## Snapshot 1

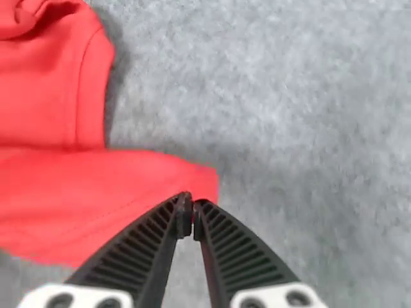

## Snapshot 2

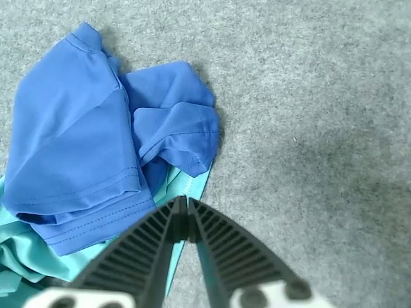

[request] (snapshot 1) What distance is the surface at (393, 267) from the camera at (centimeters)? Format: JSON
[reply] {"answer_cm": 21.6}
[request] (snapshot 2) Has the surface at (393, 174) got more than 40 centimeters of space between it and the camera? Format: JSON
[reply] {"answer": false}
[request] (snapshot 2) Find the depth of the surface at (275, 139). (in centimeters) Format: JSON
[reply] {"answer_cm": 18.9}
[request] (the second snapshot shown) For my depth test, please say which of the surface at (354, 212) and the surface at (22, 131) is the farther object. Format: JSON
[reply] {"answer": "surface at (22, 131)"}
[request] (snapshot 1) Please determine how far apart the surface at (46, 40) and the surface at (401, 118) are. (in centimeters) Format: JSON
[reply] {"answer_cm": 25.1}
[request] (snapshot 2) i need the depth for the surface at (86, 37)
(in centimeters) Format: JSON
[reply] {"answer_cm": 21.3}
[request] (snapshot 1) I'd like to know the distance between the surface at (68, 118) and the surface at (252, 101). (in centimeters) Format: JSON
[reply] {"answer_cm": 12.4}
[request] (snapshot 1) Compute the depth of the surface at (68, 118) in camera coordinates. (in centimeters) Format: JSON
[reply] {"answer_cm": 19.0}
